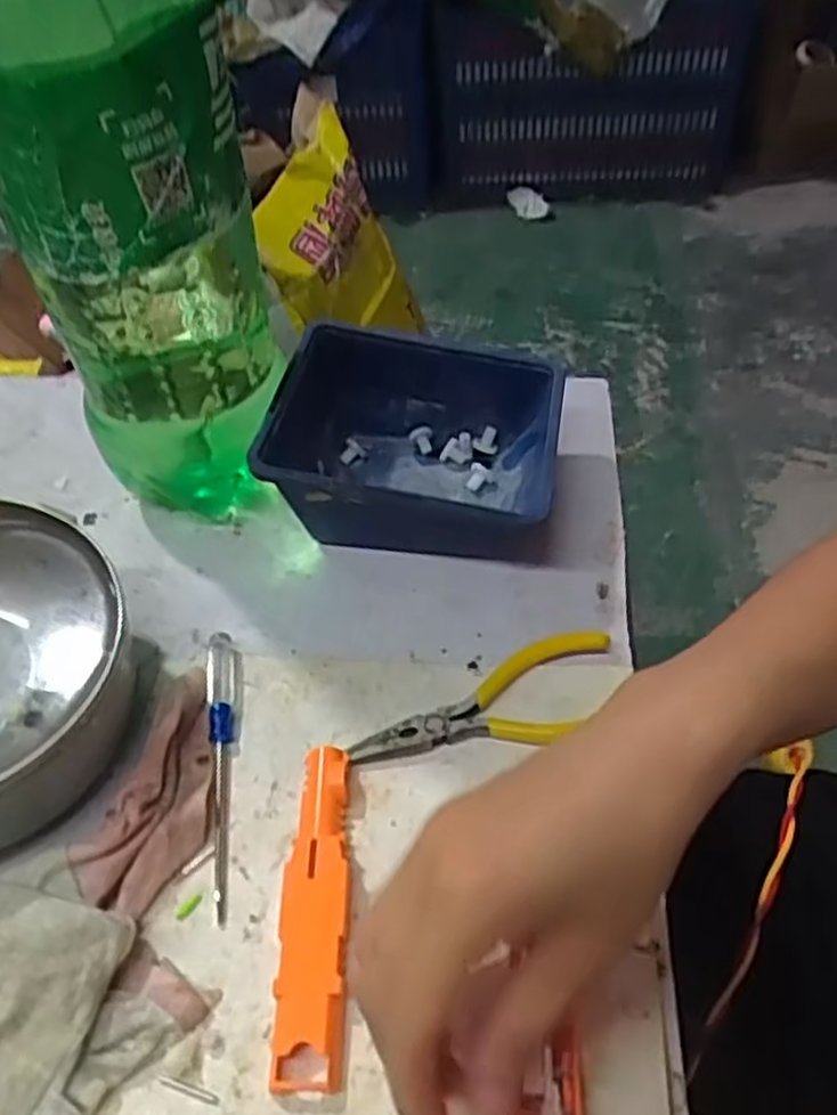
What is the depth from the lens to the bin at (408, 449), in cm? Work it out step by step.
Edge pixels: (255, 437), (554, 486)
Actual span across the line of sight ≈ 15.6 cm
Apparent span = √((554 − 255)² + (486 − 437)²) = 303 px
Focal length ≈ 860 px
Distance = focal length × actual span / apparent span = 860 × 15.6 / 303 = 44.3 cm
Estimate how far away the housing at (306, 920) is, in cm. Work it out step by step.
Edge pixels: (321, 746), (305, 1092)
Actual span across the line of sight ≈ 12.6 cm
Apparent span = √((321 − 305)² + (1092 − 746)²) = 346 px
Distance = focal length × actual span / apparent span = 860 × 12.6 / 346 = 31.3 cm
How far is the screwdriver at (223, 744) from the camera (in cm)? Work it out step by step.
Edge pixels: (223, 633), (223, 926)
Actual span across the line of sight ≈ 12.1 cm
Apparent span = 926 − 633 = 293 px
Distance = focal length × actual span / apparent span = 860 × 12.1 / 293 = 35.5 cm
